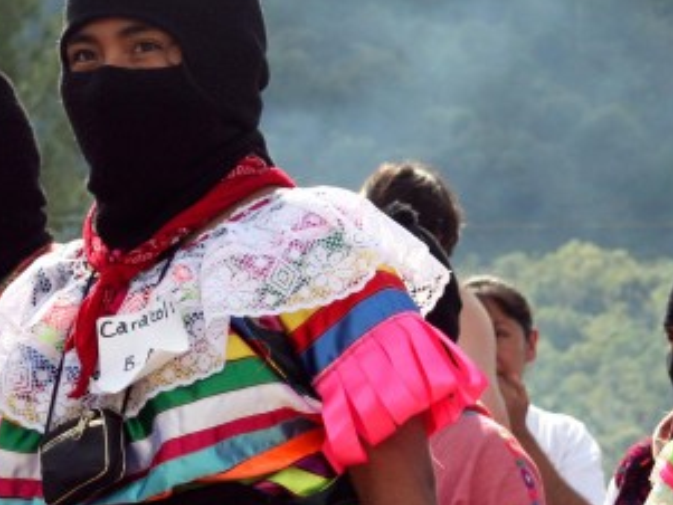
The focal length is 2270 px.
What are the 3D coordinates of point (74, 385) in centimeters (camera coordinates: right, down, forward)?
(-40, 20, 349)

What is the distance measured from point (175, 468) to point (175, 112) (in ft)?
1.78

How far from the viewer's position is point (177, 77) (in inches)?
135

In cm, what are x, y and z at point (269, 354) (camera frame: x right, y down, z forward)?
(-10, 15, 327)

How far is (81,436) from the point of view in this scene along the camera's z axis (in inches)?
132

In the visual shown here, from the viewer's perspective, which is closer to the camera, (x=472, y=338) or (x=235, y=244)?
(x=235, y=244)

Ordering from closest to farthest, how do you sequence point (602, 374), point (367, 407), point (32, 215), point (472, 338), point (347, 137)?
point (367, 407), point (32, 215), point (472, 338), point (602, 374), point (347, 137)

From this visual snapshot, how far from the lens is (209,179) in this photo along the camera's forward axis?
344 cm

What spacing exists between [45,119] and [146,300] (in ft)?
66.8

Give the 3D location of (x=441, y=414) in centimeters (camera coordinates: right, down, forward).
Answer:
(15, 23, 326)

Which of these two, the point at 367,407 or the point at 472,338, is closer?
the point at 367,407

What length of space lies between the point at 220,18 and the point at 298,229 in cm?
37

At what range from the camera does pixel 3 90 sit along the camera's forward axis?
4911 mm

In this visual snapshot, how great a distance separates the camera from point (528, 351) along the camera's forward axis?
771 cm

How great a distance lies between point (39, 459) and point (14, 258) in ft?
4.14

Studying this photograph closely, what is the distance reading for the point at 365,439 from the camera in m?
3.19

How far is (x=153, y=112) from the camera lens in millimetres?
3415

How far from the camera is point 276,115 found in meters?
26.8

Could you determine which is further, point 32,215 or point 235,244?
point 32,215

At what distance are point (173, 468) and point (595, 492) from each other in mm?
3857

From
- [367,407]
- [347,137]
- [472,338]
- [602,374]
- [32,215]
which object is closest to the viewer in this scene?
[367,407]

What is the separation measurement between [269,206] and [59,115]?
2031 centimetres

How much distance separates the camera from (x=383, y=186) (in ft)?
20.0
